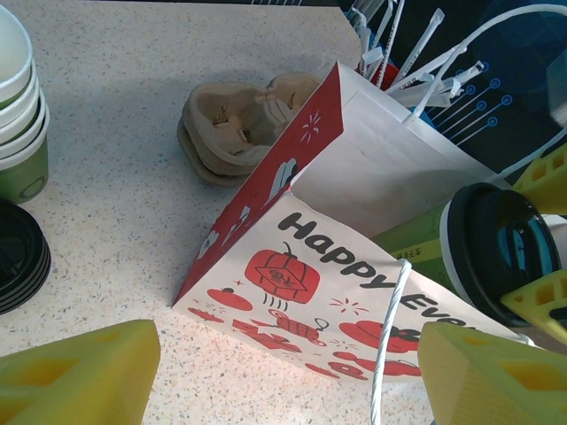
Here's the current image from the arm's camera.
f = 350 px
[request] Would a rightward sideways sweep of the gripper, in the camera's view, be the direction that could clip the cup?
1. no 2. yes
[reply] 1.
[request] Which half of the photo should I crop off to keep the cup, right or left?
1. right 2. left
[reply] 1.
